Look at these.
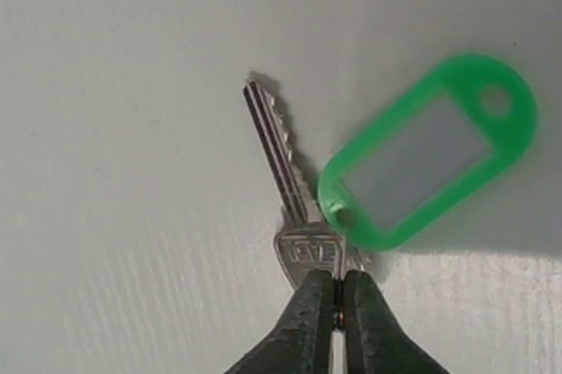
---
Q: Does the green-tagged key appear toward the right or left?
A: Right
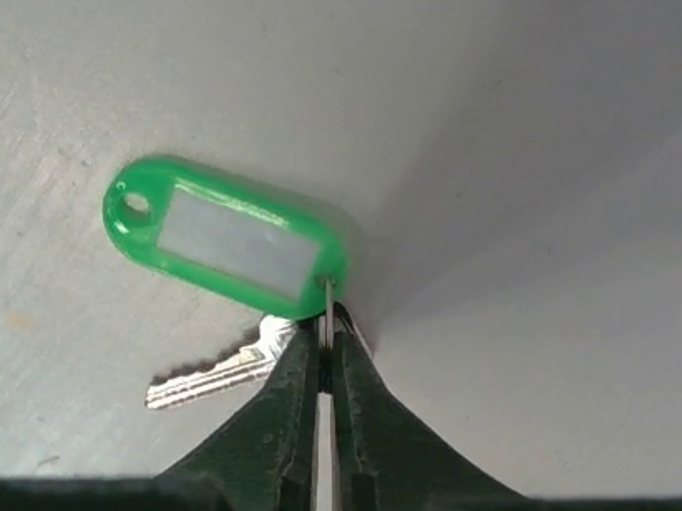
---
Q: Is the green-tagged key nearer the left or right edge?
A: Left
